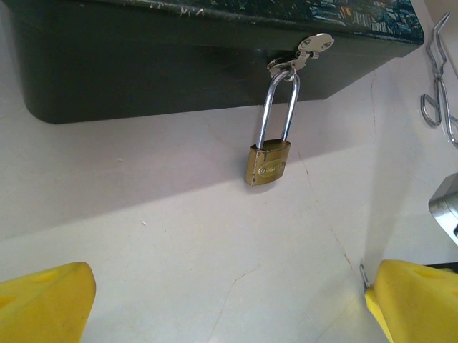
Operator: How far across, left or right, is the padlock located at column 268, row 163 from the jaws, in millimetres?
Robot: 22mm to the right to line up with the padlock located at column 268, row 163.
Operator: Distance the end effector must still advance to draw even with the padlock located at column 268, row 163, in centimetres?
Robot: About 9.3cm.
